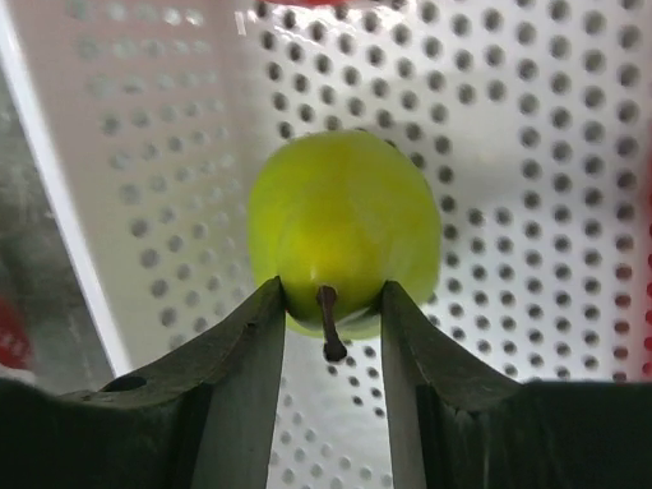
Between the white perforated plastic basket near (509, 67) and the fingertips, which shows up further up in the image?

the white perforated plastic basket near (509, 67)

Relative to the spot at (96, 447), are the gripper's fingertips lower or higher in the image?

higher

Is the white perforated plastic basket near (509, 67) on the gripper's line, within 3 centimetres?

no

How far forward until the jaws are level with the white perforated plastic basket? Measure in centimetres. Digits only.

7.6

